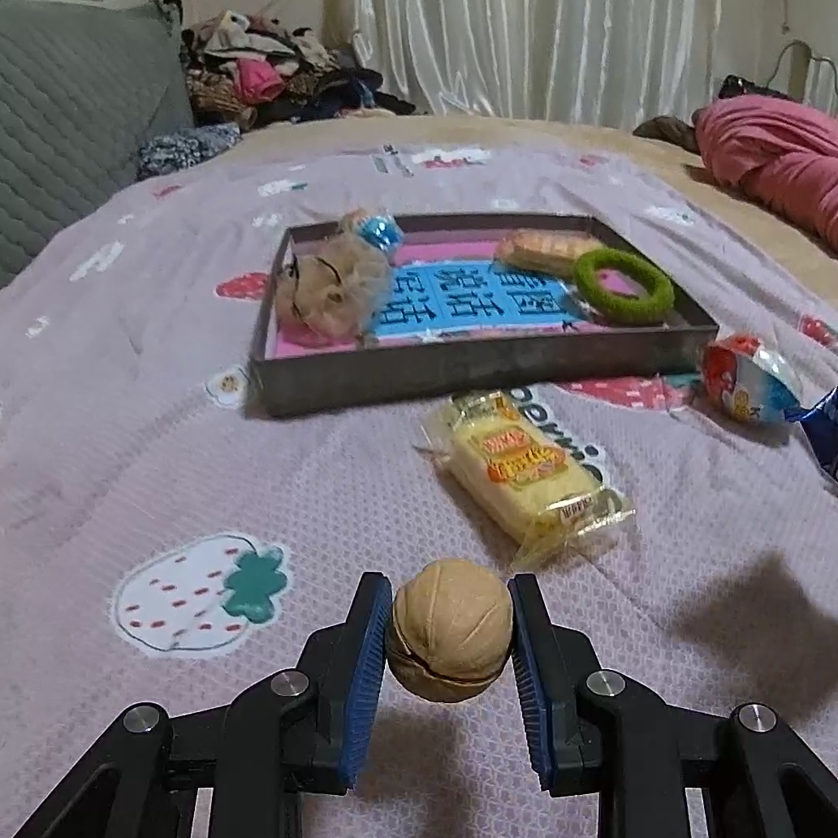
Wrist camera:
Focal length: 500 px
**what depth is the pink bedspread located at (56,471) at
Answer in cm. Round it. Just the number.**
22

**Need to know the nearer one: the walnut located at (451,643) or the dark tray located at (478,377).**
walnut

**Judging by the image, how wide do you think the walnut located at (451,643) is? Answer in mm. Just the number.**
26

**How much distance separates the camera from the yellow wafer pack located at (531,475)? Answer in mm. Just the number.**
203

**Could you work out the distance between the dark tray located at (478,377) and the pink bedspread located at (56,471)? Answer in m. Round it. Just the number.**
0.26

